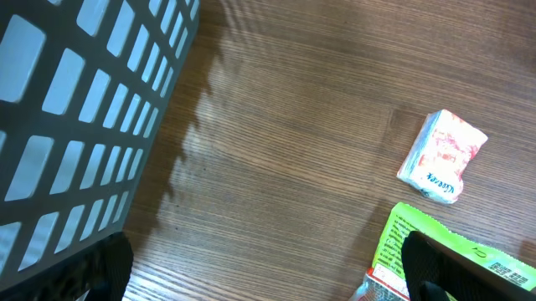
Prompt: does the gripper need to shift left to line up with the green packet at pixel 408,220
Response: No

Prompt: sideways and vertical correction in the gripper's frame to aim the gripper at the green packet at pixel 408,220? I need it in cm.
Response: 13.0 centimeters right, 9.6 centimeters down

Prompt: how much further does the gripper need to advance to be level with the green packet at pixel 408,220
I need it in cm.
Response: 12.7 centimeters

